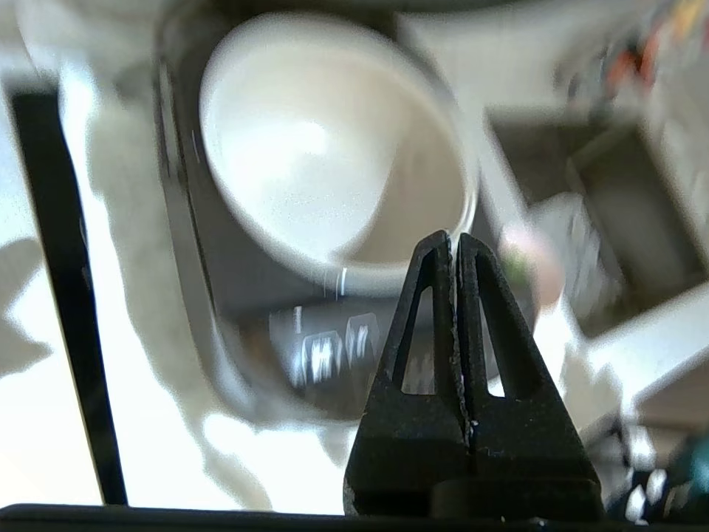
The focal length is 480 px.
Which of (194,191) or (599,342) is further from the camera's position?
(599,342)

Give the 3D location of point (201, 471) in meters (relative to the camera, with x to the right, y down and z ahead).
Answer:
(-0.128, 0.174, 0.418)

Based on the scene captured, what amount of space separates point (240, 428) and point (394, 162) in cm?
28.7

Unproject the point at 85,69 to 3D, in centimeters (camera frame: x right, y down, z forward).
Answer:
(-26.6, -19.5, 50.5)

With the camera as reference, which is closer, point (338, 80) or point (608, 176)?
point (338, 80)

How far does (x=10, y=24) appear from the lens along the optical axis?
476 millimetres

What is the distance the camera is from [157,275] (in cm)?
46.1

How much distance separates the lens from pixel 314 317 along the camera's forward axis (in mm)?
299

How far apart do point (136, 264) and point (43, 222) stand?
0.09 metres

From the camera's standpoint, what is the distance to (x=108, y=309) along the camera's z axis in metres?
0.43

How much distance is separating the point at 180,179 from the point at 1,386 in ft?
0.73

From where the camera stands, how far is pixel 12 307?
1.371 feet

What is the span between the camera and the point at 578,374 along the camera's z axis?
664 mm

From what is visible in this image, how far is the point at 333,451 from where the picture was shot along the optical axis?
46.7cm

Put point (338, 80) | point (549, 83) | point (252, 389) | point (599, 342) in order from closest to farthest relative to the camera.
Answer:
1. point (252, 389)
2. point (338, 80)
3. point (599, 342)
4. point (549, 83)

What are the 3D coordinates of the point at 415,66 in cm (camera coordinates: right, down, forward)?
(5.4, -17.4, 41.6)

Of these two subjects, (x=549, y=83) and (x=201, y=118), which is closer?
(x=201, y=118)

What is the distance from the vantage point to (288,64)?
14.87 inches

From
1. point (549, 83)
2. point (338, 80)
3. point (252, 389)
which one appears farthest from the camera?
point (549, 83)

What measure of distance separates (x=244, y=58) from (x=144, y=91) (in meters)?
0.22

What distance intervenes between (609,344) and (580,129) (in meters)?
0.49

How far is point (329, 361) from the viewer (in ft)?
0.96

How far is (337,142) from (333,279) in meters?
0.19
